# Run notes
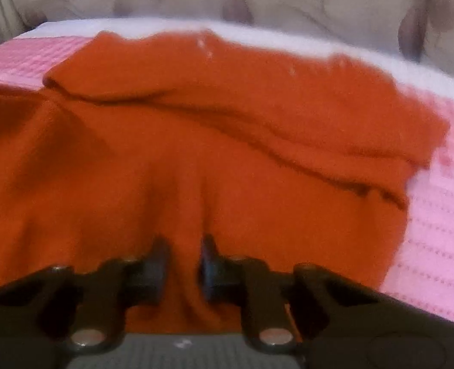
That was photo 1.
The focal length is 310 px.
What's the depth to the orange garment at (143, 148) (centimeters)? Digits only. 22.8
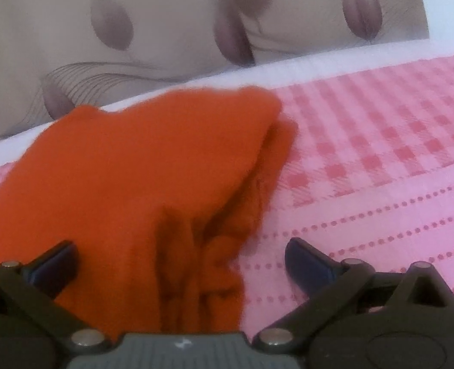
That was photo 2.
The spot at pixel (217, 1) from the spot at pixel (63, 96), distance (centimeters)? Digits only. 25.9
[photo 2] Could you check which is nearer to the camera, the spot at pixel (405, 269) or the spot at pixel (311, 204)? spot at pixel (405, 269)
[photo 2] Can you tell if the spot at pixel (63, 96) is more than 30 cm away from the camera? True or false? true
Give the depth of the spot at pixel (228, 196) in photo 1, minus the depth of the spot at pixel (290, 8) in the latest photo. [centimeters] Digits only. -11.5
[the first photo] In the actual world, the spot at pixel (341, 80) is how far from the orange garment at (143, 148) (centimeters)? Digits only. 21.2
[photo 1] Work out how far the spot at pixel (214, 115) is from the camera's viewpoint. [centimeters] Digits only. 24.8
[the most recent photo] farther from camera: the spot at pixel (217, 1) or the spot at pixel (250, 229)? spot at pixel (217, 1)
